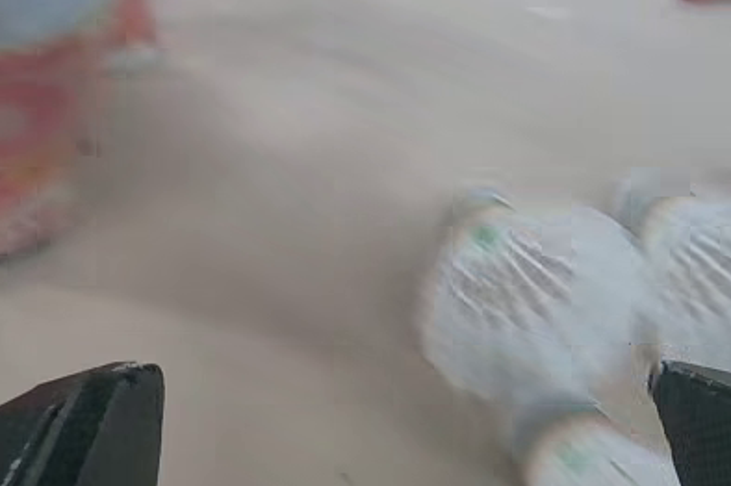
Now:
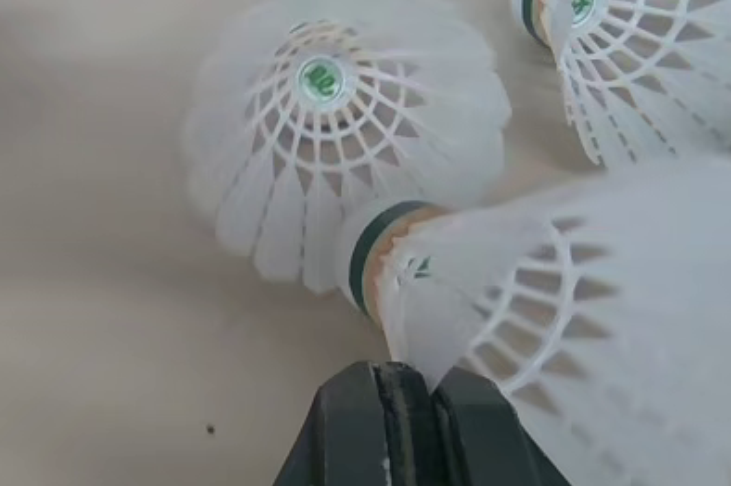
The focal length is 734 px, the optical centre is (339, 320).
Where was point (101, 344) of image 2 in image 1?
[276, 392]
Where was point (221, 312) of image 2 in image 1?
[368, 392]
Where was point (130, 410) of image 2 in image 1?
[296, 449]
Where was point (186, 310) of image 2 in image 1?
[342, 384]
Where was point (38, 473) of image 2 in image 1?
[225, 476]
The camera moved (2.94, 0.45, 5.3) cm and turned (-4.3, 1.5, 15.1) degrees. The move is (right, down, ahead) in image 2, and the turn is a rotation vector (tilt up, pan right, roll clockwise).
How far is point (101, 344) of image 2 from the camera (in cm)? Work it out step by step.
In image 1: (276, 392)
Lens distortion: small
Without the rotation = (276, 392) rotated by (4.3, -1.5, -15.1) degrees = (271, 354)
Shift in x = 271 - 101 = 170 px
Pixels from centre = 271 - 339 = -68 px
Depth = (focal length · move right - pixels from centre · move ahead) / shift = (734 · 2.94 - (-68) · 5.3) / 170 = (2157.96 - (-360.4)) / 170 = 2518.36 / 170 = 14.8 cm
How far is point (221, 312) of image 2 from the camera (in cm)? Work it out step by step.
In image 1: (368, 392)
Lens distortion: small
Without the rotation = (368, 392) rotated by (4.3, -1.5, -15.1) degrees = (359, 330)
Shift in x = 359 - 221 = 138 px
Pixels from centre = 359 - 339 = 20 px
Depth = (focal length · move right - pixels from centre · move ahead) / shift = (734 · 2.94 - 20 · 5.3) / 138 = (2157.96 - 106) / 138 = 2051.96 / 138 = 14.9 cm
